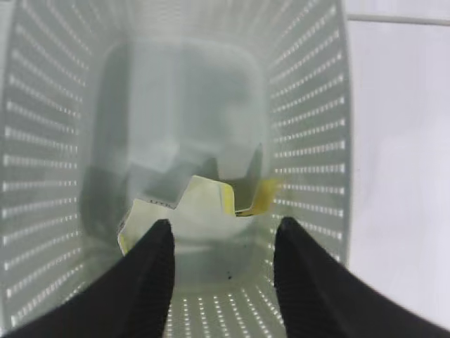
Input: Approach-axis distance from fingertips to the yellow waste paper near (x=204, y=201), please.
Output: 111 millimeters
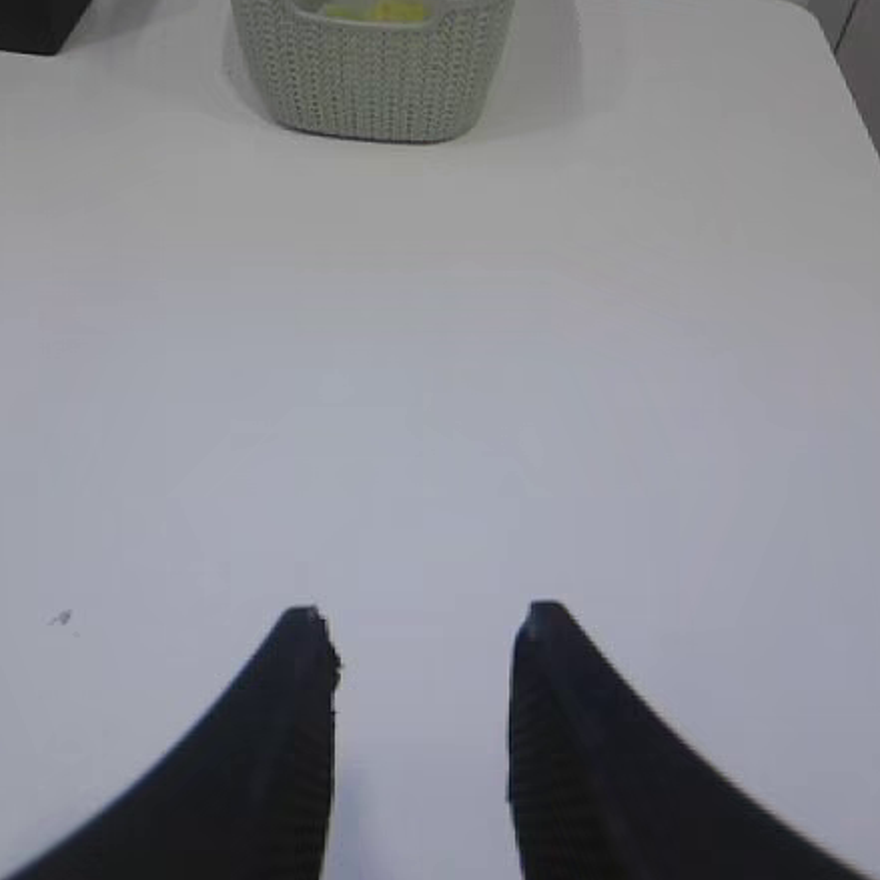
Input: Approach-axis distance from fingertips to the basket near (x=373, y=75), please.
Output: 442 millimeters
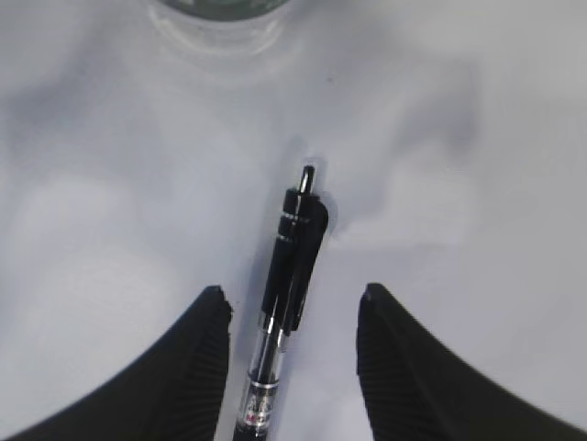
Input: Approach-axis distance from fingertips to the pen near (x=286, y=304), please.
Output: 27 millimeters
